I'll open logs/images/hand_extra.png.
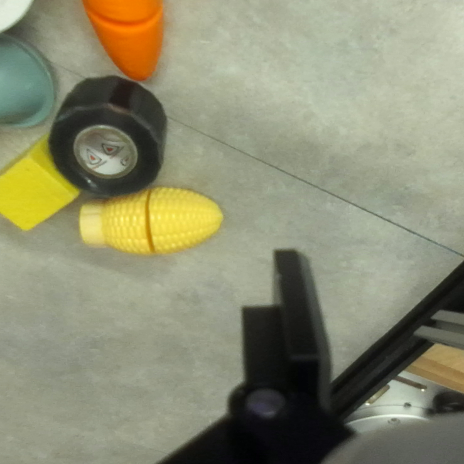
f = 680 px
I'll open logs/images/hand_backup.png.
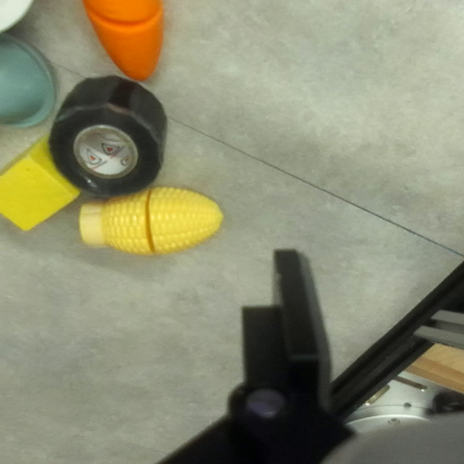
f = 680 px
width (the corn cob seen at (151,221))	3.5 centimetres
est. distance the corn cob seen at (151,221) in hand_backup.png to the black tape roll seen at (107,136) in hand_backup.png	5.4 centimetres
